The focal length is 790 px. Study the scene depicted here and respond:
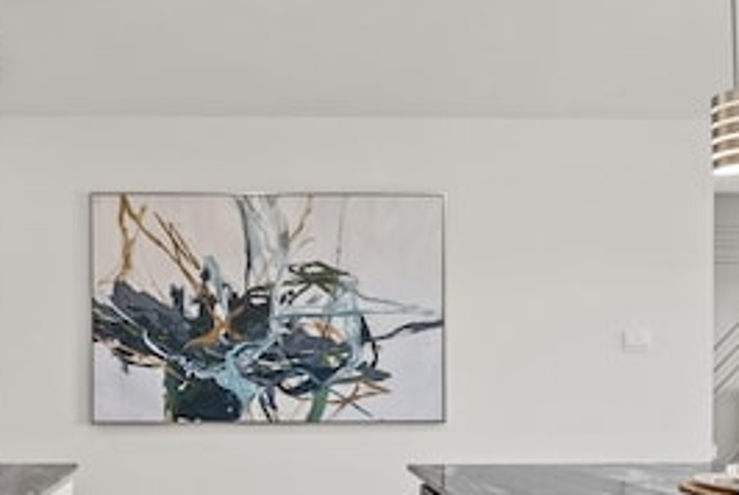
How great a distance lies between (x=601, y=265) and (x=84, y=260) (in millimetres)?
3030

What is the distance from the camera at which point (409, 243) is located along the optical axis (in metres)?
4.66

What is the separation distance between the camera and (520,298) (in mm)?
4820

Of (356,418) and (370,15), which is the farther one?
(356,418)

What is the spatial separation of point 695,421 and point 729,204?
3.43m

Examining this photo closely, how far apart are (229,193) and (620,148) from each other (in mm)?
2333

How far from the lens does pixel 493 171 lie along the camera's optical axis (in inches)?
191

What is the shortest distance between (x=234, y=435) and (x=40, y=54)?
227 centimetres

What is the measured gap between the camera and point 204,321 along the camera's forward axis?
4376mm

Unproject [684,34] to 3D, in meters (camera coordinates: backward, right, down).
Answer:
(-3.78, 1.31, -0.88)

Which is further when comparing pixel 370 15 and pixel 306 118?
pixel 306 118

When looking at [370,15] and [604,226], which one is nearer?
[370,15]

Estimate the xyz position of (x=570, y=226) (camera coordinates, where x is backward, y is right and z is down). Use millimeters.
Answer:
(-4927, 1143, -92)

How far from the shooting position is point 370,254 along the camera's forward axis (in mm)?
4606

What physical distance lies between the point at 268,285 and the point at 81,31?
1725 mm

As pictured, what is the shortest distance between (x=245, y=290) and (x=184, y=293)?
0.35 meters

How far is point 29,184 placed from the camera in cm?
434

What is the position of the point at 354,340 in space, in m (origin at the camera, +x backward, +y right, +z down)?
(-4.53, -0.11, 0.55)

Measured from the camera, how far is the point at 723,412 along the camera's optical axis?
7485 mm

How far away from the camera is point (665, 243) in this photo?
16.4ft

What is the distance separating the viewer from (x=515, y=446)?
15.5 ft
